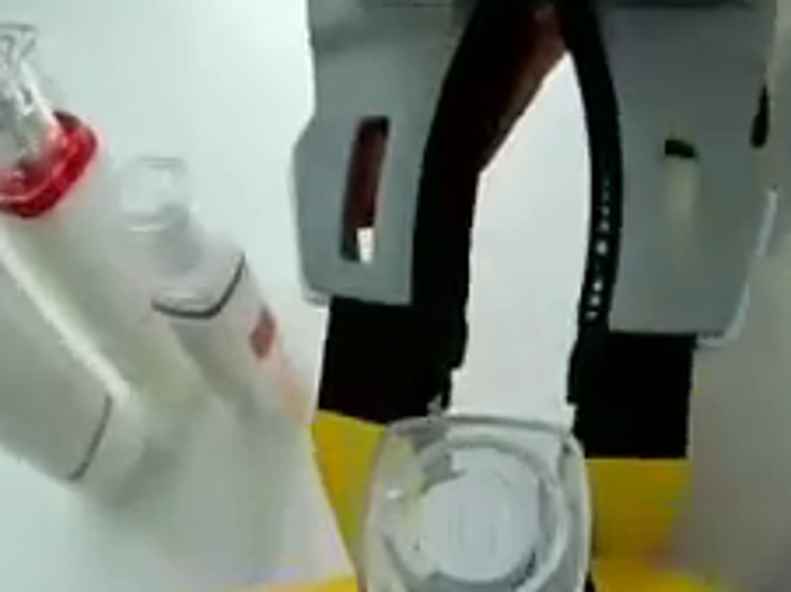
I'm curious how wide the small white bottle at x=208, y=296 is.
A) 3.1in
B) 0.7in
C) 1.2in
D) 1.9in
C
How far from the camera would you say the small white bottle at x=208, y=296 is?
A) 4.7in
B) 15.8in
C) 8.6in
C
